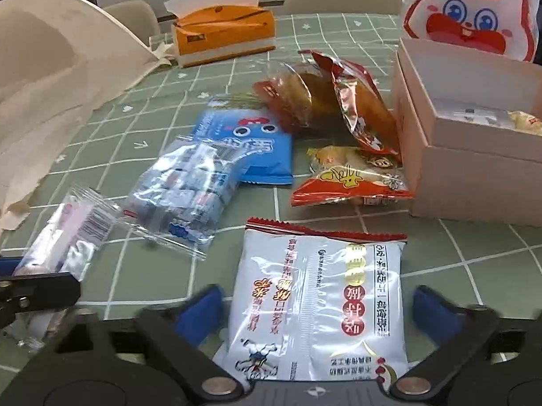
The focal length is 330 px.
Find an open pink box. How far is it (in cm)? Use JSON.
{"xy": [512, 186], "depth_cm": 17.4}
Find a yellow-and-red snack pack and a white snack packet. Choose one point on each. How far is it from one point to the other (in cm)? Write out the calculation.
Yellow-and-red snack pack: at (348, 178), depth ≈ 20.1 cm
White snack packet: at (320, 301), depth ≈ 11.8 cm
Difference in the image plane ≈ 5.6 cm
Depth difference = 20.1 − 11.8 = 8.3 cm
Distance = √(difference in the image plane² + depth difference²) = √(5.6² + 8.3²) = 10.0 cm
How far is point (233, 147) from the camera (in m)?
0.22
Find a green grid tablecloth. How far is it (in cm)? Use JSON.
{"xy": [512, 266], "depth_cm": 16.7}
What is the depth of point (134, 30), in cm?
97.0
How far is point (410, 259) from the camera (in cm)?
17.5
